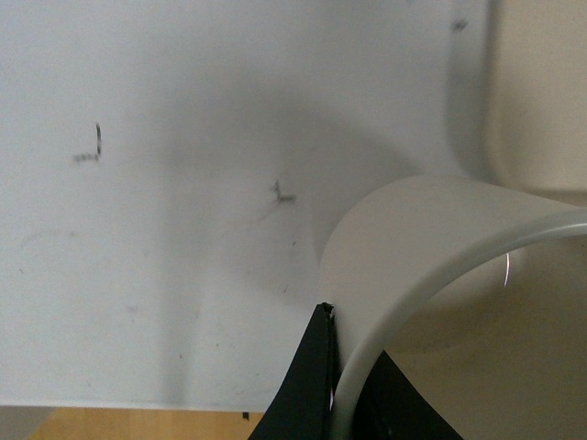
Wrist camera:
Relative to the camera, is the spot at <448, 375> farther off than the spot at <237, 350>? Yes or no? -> no
